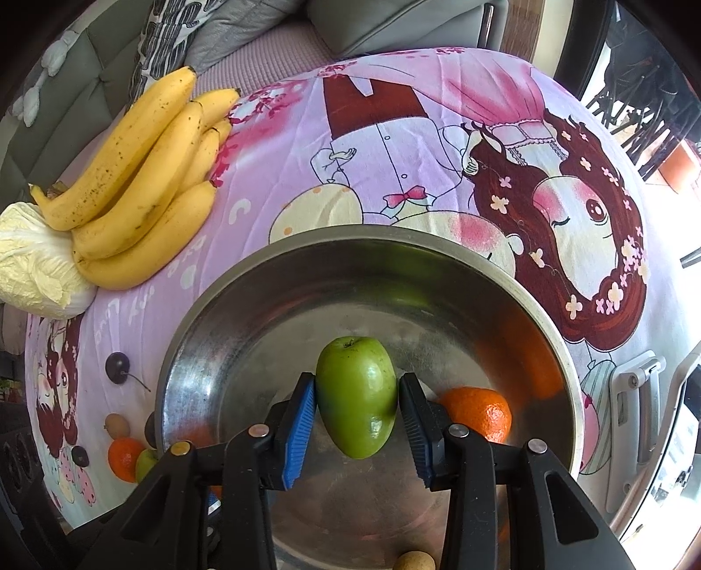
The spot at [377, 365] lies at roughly 0.108 meters from the camera.
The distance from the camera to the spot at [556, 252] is 0.128 meters.
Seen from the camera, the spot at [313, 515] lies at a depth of 0.126 meters.
